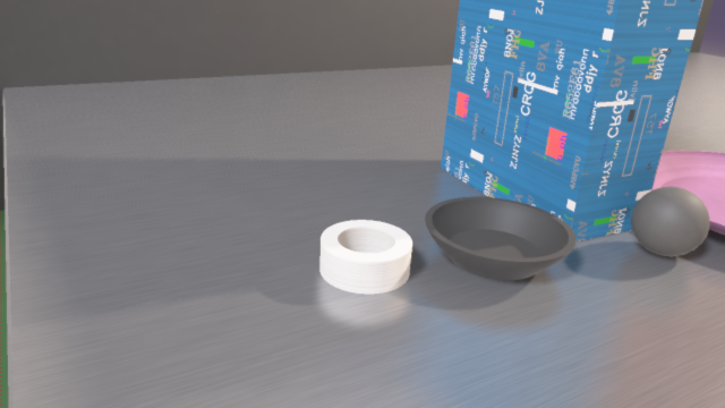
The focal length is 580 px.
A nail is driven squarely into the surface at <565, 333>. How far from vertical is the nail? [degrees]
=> 0
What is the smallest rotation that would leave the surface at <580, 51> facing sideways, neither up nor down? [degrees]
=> 0
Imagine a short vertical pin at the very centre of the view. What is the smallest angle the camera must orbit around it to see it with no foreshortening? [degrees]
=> 23
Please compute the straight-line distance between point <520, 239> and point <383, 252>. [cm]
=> 10.2
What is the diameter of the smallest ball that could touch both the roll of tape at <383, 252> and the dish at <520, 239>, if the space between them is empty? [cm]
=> 1.2
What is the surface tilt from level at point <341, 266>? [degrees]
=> 90
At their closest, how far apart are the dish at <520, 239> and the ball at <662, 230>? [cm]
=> 4.6
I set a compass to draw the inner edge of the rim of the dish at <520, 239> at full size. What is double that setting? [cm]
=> 7.8
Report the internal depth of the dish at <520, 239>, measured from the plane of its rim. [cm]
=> 1.6
